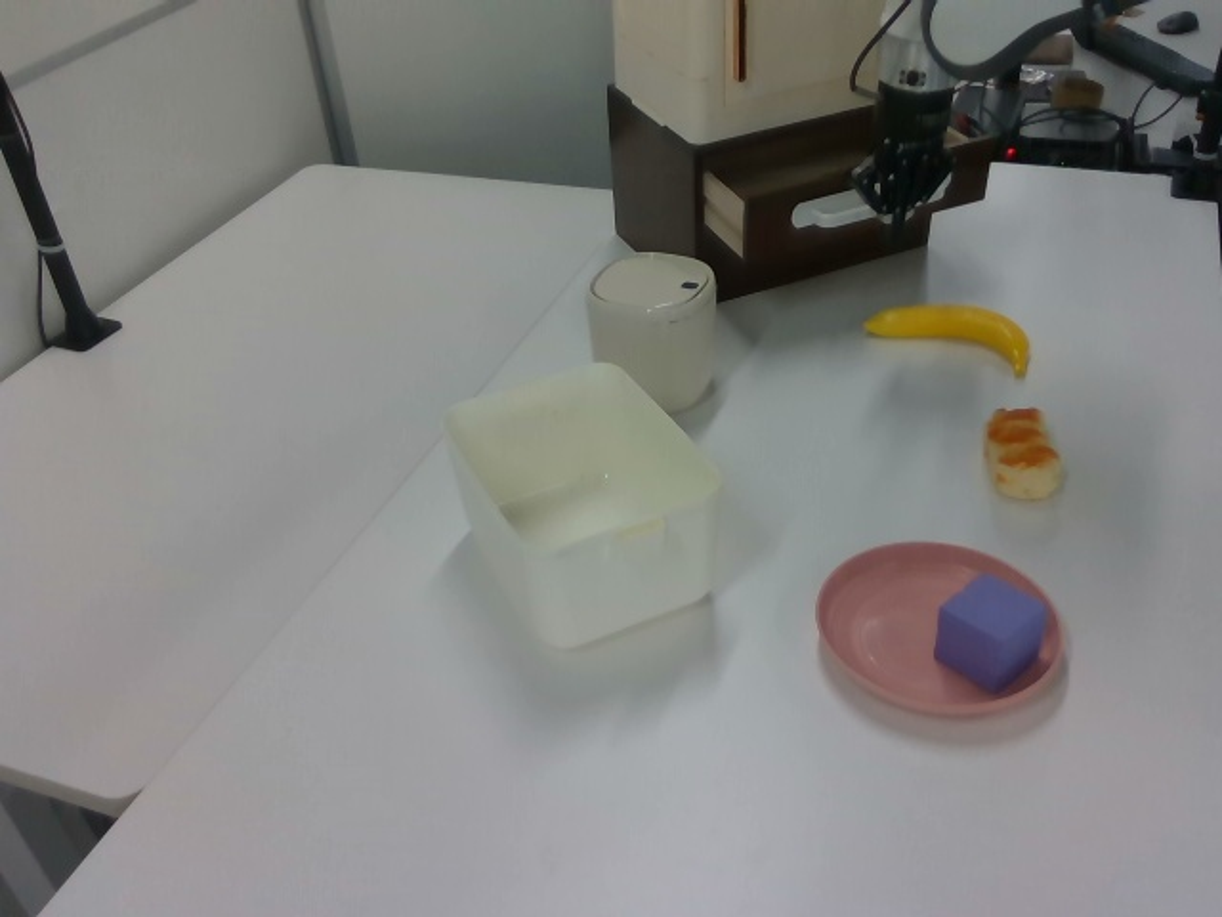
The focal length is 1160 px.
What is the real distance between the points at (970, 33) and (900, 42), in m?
0.144
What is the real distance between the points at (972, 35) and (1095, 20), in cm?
9.4
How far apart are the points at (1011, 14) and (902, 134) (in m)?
0.219
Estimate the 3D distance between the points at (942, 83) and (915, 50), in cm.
4.4
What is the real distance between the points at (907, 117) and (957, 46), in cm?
16.8
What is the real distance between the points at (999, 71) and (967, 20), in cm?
5.4
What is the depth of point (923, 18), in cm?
102.1
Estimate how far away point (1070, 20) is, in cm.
93.6
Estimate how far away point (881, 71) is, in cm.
114.5
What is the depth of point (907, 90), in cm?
114.3
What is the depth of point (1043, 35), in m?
0.953
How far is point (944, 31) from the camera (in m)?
0.985
